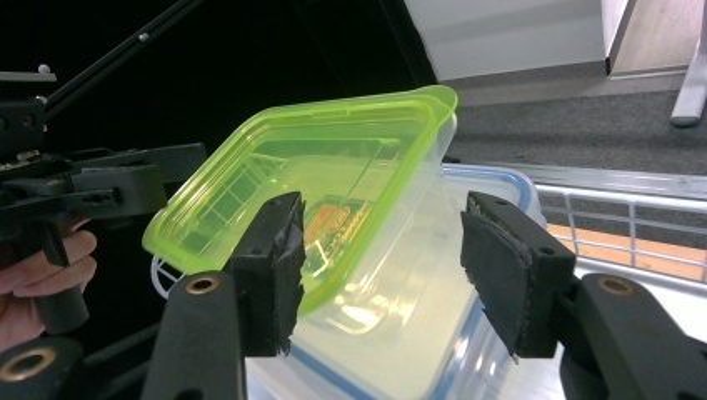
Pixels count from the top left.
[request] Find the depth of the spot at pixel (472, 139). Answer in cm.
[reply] Estimated at 159.7 centimeters.
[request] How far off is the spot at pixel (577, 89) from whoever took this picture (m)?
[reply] I'd say 1.473 meters.
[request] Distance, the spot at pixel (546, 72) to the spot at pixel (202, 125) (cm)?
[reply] roughly 145.0 centimeters
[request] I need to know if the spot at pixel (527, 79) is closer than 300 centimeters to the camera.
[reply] Yep.
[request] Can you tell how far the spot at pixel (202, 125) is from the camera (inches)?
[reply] 47.3 inches, roughly.
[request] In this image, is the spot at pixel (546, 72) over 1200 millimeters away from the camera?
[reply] Yep.
